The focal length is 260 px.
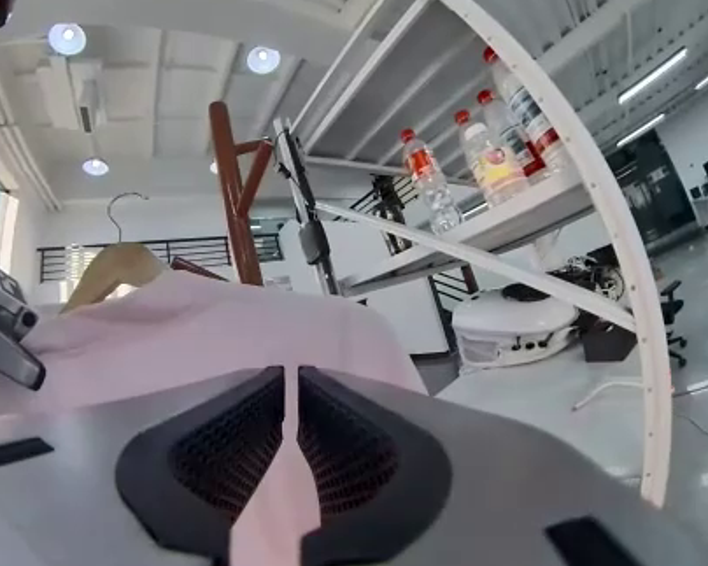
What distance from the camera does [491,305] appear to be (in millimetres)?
930

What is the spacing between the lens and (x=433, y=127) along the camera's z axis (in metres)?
0.800

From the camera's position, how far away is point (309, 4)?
2.829ft

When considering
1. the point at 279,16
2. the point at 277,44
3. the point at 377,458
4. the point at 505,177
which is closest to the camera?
the point at 377,458

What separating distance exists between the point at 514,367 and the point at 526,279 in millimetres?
655

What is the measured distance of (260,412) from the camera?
92mm

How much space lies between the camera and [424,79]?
1.843 feet

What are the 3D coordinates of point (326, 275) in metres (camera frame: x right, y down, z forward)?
(-0.067, -0.017, 0.669)

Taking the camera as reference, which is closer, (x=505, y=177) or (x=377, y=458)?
(x=377, y=458)

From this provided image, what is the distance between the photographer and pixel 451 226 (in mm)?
464

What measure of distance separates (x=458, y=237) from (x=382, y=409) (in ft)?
1.317

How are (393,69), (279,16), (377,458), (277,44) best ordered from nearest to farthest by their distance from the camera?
(377,458), (393,69), (279,16), (277,44)

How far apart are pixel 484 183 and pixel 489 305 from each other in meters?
0.643

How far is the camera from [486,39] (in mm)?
273

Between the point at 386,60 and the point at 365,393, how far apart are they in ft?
2.121

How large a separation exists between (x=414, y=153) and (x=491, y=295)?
27.08 inches

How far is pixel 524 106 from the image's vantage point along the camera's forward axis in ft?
1.000

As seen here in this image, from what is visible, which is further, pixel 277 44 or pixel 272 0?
pixel 277 44

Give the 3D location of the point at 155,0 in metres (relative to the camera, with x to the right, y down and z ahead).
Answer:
(-0.699, -1.044, 0.457)

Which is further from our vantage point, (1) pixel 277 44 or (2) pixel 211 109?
(1) pixel 277 44

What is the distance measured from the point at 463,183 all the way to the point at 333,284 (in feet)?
3.550

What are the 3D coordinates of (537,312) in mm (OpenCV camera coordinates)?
(590, 112, 821)

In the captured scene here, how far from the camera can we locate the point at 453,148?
99.0 cm
